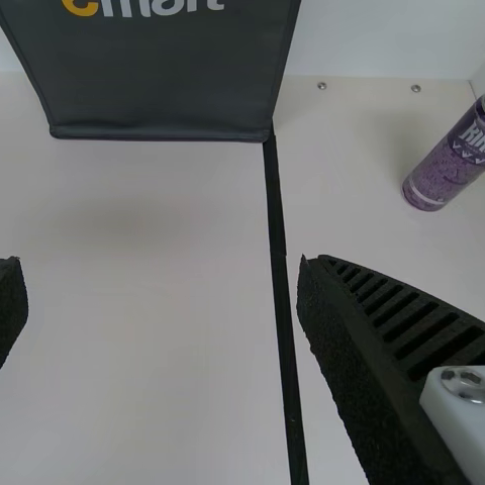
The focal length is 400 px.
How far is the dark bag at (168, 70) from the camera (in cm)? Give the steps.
Physical size ≈ 28.8 cm
Opposite edges: (26, 70), (282, 70)
Size in pixels = 282 - 26 = 256 px
Depth = focal length × physical size / size in pixels = 400 × 28.8 / 256 = 45.0 cm
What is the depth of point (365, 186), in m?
0.516
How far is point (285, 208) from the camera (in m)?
0.500
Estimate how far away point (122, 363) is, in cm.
42.0
